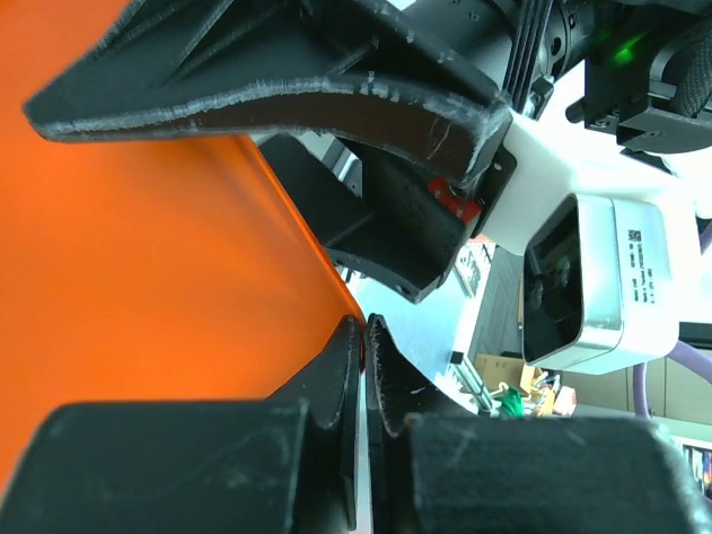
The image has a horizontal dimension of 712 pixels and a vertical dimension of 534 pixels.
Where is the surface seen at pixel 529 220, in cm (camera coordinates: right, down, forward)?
(5.5, -1.5, 13.8)

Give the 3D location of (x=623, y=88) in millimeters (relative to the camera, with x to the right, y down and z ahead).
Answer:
(111, -74, 180)

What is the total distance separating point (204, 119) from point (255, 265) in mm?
45

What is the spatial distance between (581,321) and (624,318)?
1.0 centimetres

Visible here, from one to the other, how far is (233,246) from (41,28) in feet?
0.265

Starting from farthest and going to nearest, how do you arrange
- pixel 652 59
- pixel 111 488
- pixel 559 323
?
pixel 652 59
pixel 559 323
pixel 111 488

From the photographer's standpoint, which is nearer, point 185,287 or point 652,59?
point 185,287

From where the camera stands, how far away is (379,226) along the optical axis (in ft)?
0.617

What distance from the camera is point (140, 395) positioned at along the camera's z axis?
5.68 inches

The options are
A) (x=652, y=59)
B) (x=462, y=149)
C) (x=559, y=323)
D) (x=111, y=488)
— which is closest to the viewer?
(x=111, y=488)

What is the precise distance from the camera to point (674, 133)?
7.19 inches

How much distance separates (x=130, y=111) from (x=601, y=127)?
186mm

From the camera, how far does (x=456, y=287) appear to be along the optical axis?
1006mm

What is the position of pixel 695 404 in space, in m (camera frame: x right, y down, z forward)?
(2.715, 1.100, 3.455)

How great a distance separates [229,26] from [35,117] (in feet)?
0.179

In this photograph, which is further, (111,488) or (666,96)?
(666,96)

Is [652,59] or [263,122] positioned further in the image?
[652,59]

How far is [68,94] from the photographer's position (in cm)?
11.2

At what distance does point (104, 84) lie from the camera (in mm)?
113

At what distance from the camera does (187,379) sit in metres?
0.141

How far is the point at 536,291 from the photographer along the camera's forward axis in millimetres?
141

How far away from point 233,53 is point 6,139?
76mm

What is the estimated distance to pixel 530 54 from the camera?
0.150 meters
